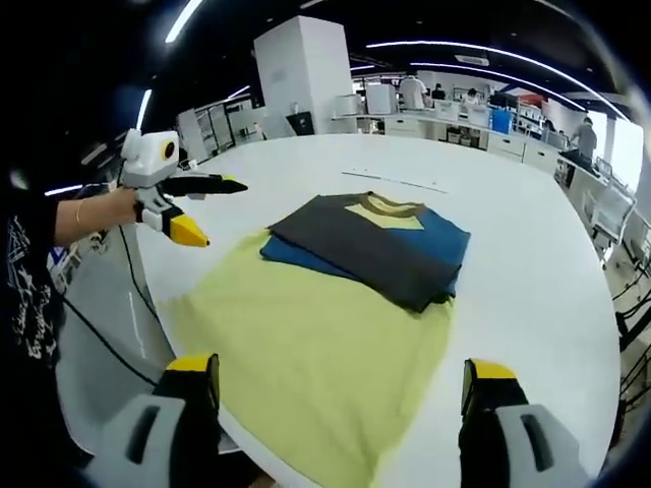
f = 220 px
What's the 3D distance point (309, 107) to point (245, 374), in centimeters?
around 298.6 cm
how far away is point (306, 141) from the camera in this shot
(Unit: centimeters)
around 110.3 cm
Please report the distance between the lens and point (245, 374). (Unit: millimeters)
around 194 mm
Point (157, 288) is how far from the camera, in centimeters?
around 32.2 cm
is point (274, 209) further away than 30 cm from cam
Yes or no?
yes
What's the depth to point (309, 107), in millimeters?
around 2274 mm
